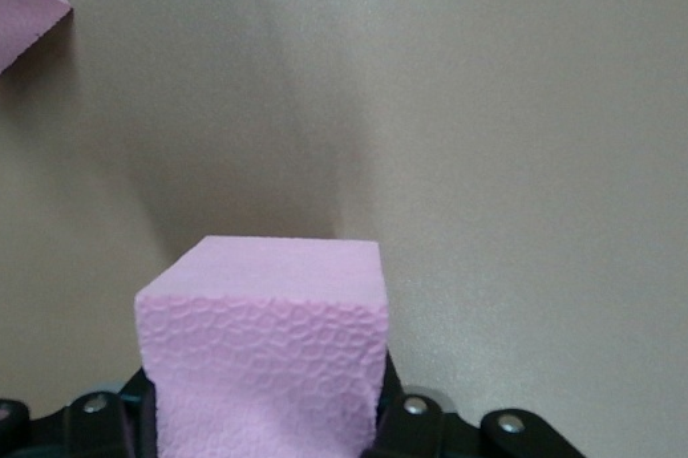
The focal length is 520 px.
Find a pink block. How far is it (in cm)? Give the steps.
Position in the image: (264, 328)
Endpoints: (144, 365), (383, 365)
Size in pixels = 383 − 144 = 239 px
True size ≈ 5.6 cm
Distance from the camera = focal length × true size / size in pixels = 520 × 5.6 / 239 = 12.2 cm
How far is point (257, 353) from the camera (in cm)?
11.6
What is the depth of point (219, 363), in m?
0.118
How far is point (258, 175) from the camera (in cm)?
21.0
